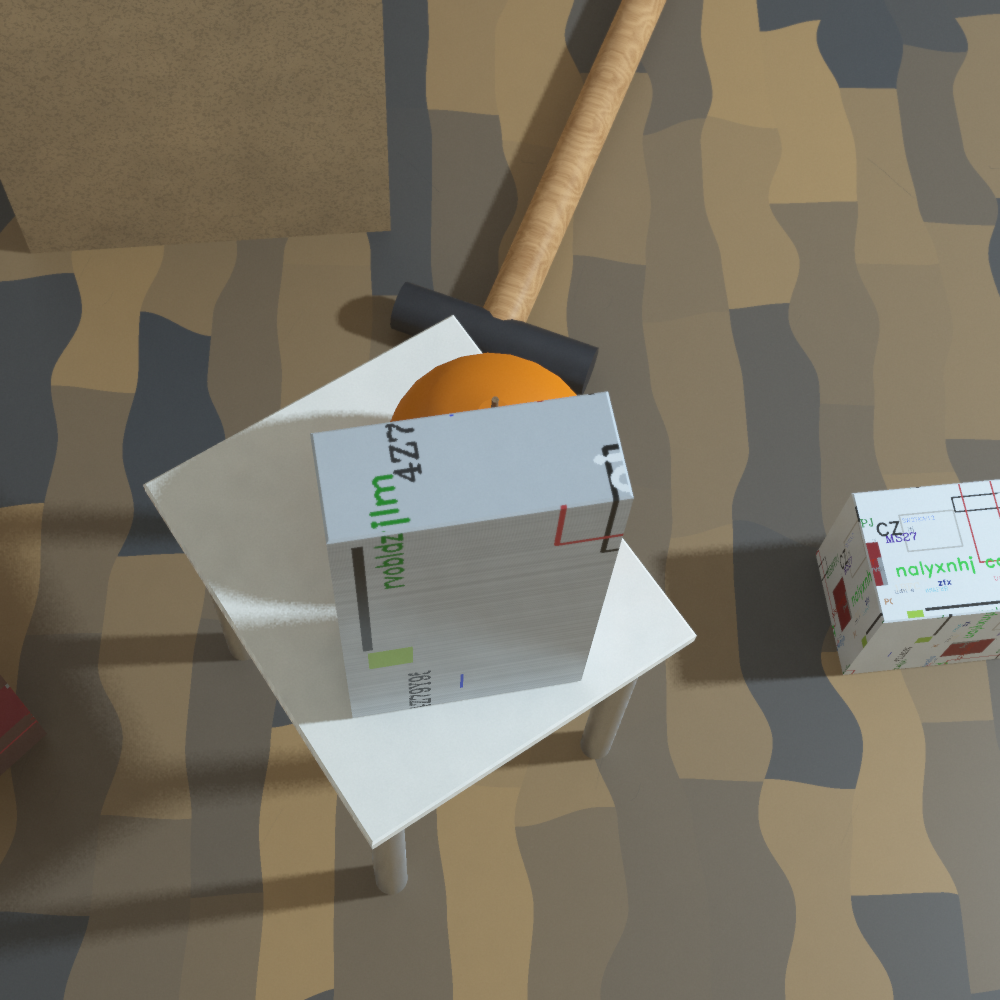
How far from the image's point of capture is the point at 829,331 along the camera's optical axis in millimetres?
853

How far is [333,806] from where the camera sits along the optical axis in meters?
0.73

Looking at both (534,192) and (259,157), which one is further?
(534,192)

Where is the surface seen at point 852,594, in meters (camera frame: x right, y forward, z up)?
(0.170, 0.740, -0.046)

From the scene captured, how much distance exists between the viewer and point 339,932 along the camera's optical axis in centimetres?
70.4

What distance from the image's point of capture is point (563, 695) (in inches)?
22.67

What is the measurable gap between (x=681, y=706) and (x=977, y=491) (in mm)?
176

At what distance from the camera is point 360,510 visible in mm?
425

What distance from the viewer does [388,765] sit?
22.12 inches

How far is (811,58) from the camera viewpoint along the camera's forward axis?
935 millimetres

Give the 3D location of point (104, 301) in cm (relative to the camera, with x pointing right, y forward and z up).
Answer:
(-21.7, 84.1, 10.9)

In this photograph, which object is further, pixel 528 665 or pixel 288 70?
pixel 288 70

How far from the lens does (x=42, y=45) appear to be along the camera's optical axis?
0.71 meters

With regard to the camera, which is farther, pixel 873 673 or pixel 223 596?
pixel 873 673

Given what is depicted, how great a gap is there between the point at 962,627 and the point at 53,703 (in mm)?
436

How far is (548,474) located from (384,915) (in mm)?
347

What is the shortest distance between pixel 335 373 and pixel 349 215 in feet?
0.30
